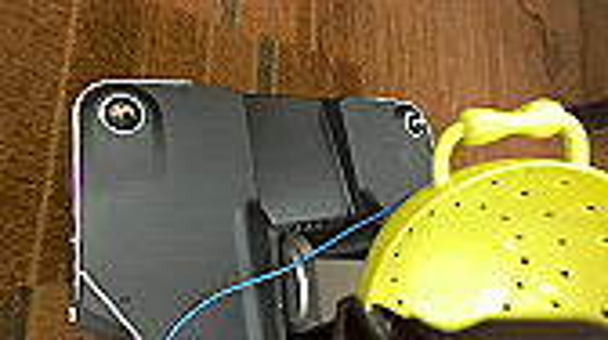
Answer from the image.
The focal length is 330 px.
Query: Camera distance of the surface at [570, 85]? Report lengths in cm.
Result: Approx. 174 centimeters
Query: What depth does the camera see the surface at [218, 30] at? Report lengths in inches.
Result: Approx. 32 inches
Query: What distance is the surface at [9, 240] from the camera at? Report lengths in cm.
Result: Approx. 57 centimeters
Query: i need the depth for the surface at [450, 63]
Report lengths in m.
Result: Approx. 1.29 meters
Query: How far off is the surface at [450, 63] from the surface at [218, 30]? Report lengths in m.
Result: Approx. 0.92 meters
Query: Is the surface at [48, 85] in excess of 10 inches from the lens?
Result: Yes
